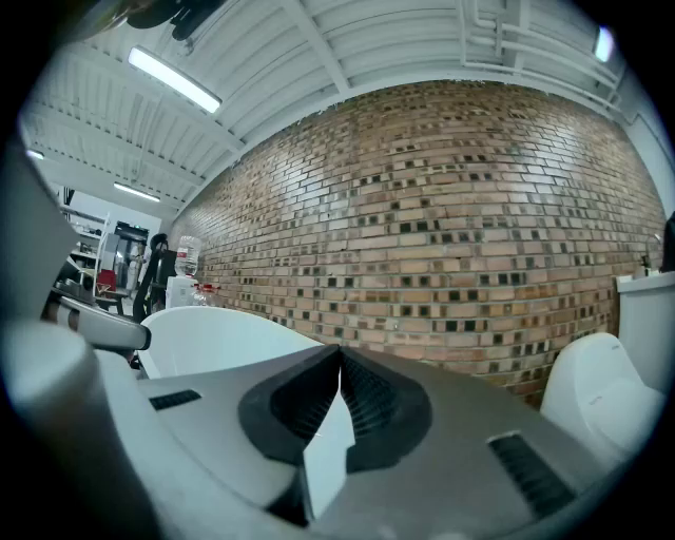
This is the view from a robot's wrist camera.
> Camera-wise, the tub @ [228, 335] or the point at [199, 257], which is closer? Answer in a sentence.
Between the tub @ [228, 335] and the point at [199, 257], the one closer to the camera is the tub @ [228, 335].
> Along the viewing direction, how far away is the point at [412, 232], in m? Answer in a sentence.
From the lens, the point at [412, 232] is about 0.654 metres away.
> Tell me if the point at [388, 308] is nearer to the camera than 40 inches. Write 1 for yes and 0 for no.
1
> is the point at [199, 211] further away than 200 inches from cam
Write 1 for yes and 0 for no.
0
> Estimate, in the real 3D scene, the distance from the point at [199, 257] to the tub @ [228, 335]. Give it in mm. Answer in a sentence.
In the real scene, the point at [199, 257] and the tub @ [228, 335] are separated by 1571 millimetres, point to point.
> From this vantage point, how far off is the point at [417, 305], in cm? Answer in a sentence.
The camera sees the point at [417, 305] at a depth of 59.9 centimetres.
